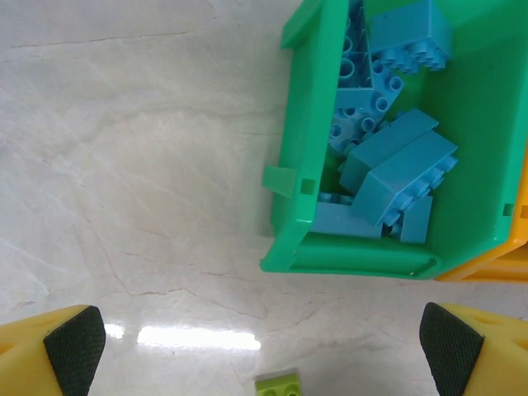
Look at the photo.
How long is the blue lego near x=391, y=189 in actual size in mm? approximately 70 millimetres
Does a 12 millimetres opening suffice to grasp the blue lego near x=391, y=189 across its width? no
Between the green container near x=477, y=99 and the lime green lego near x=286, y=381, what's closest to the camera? the green container
